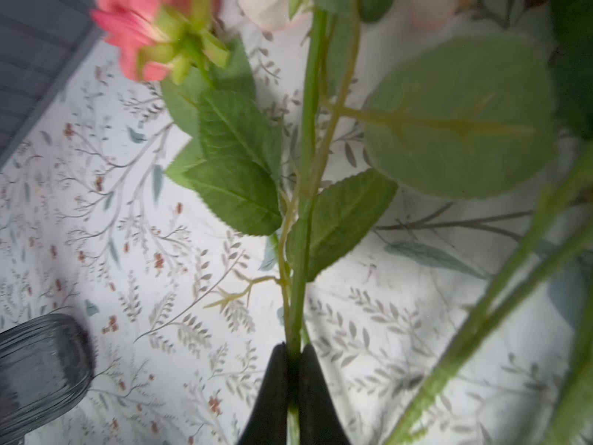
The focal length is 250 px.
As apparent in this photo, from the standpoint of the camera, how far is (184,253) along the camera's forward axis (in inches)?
7.46

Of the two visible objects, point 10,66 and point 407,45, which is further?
point 10,66

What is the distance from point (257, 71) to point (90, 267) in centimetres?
25.9

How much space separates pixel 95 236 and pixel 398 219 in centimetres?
28.5

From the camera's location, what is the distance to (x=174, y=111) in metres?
0.17

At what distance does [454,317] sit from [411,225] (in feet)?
0.13

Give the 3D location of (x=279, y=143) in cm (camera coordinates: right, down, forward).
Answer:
(-0.9, -3.9, 13.2)

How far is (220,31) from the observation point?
151 millimetres

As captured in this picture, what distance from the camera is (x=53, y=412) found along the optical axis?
25.3cm

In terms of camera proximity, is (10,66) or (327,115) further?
(10,66)

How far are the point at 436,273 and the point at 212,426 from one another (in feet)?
0.65

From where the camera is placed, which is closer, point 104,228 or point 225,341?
point 225,341

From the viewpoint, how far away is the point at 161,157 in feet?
0.63

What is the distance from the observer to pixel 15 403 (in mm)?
229

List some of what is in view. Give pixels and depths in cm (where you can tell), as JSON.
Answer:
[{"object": "coral rose", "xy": [137, 42], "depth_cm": 13.5}, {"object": "thin green stem", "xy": [305, 192]}]

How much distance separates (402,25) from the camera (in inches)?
4.13

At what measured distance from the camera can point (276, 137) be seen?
0.431 feet

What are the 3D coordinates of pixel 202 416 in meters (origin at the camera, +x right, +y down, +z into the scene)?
(-0.074, 0.142, 0.198)
